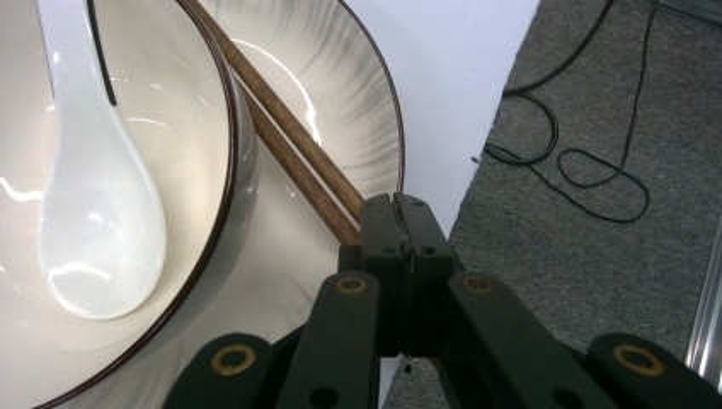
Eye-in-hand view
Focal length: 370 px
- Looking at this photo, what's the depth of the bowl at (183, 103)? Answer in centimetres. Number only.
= 12.9
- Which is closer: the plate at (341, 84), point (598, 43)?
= plate at (341, 84)
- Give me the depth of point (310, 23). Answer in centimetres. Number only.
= 15.0
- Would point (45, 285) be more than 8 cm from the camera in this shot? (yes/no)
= yes
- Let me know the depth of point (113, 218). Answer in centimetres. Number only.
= 11.8
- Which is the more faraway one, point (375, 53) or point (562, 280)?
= point (562, 280)
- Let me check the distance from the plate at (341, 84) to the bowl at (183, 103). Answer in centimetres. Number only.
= 6.0
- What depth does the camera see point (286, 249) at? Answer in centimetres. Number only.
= 14.3
